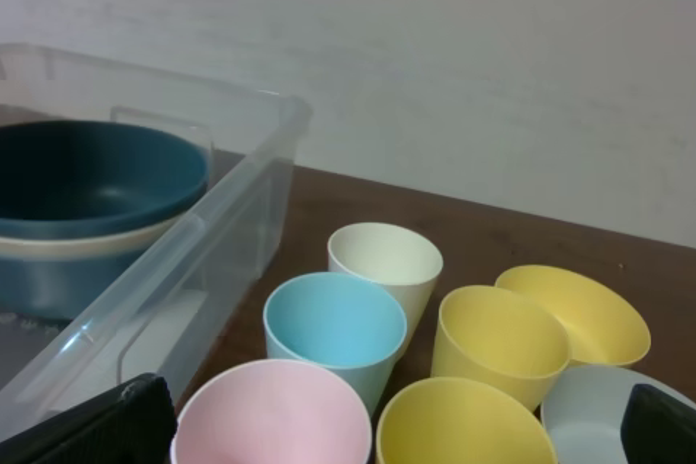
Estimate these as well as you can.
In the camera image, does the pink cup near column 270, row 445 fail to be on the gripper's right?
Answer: yes
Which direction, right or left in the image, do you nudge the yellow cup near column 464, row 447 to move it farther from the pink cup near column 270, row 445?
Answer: right
